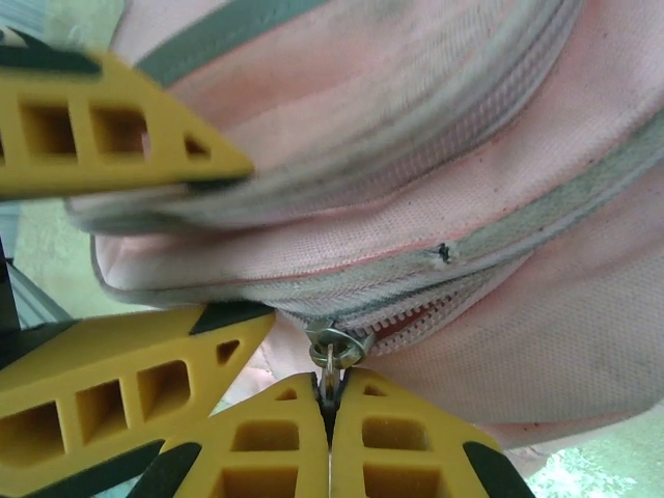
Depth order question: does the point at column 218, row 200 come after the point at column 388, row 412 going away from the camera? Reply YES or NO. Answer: YES
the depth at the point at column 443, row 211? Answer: Depth: 7.3 cm.
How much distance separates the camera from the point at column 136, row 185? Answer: Roughly 8.1 cm.
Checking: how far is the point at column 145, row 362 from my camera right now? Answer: Estimated at 8.3 cm.
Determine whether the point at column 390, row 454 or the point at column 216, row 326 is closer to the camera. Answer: The point at column 390, row 454 is nearer the lens.
